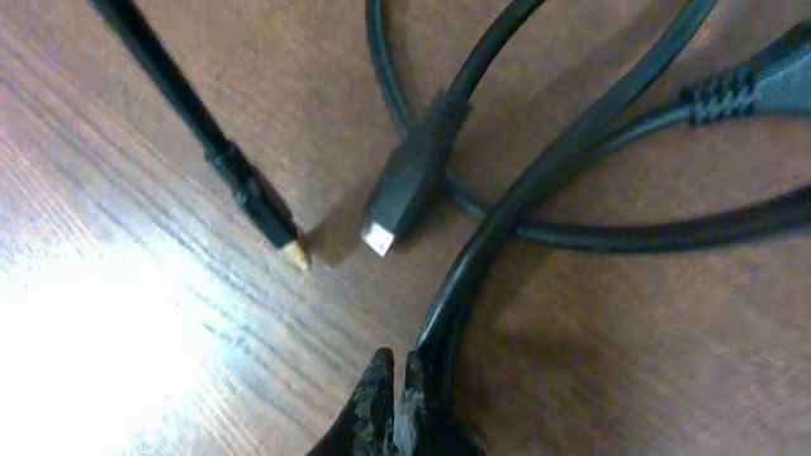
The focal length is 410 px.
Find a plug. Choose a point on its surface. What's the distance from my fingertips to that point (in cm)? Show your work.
Where the fingertips would meet: pixel (401, 377), depth ≈ 9.5 cm
Plug: pixel (407, 189), depth ≈ 10.4 cm
Forward = object depth - fingertip depth = 10.4 - 9.5 = 0.9 cm
Right of the fingertips ≈ 0.2 cm
Down from the fingertips ≈ -4.4 cm
Distance = √(forward² + right² + down²) = √(0.9² + 0.2² + (-4.4)²) = 4.5 cm
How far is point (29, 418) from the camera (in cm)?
14.3
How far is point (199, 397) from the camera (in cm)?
12.5
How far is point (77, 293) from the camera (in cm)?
14.7
